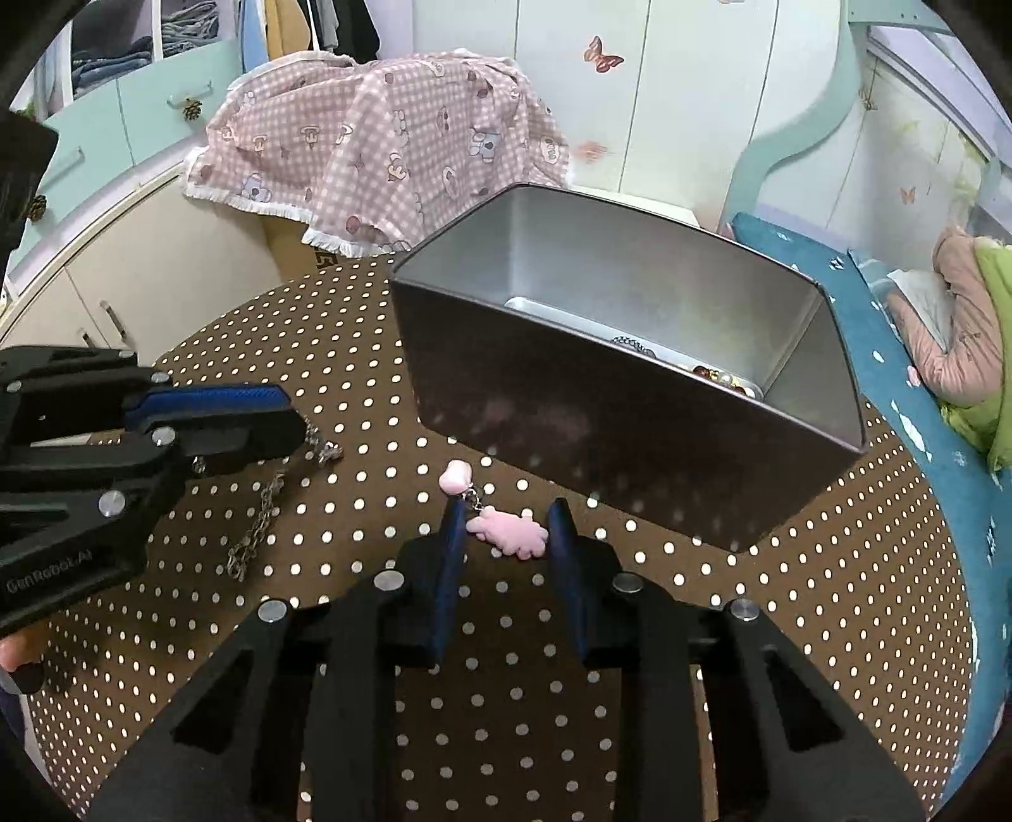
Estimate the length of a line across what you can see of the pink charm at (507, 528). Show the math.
Actual size ≈ 1.2 cm
Edge pixels: (501, 551), (512, 514)
Size in the image = sqrt((512 - 501)^2 + (551 - 514)^2) = 39 px
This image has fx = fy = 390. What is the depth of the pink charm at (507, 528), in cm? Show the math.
Distance from the camera = focal length * actual size / size in the image = 390 * 1.2 / 39 = 12.0 cm
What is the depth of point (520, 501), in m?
0.135
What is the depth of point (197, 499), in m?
0.127
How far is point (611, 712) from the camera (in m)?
0.089
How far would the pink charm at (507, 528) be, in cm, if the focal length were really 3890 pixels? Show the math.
Distance from the camera = focal length * actual size / size in the image = 3890 * 1.2 / 39 = 119.7 cm
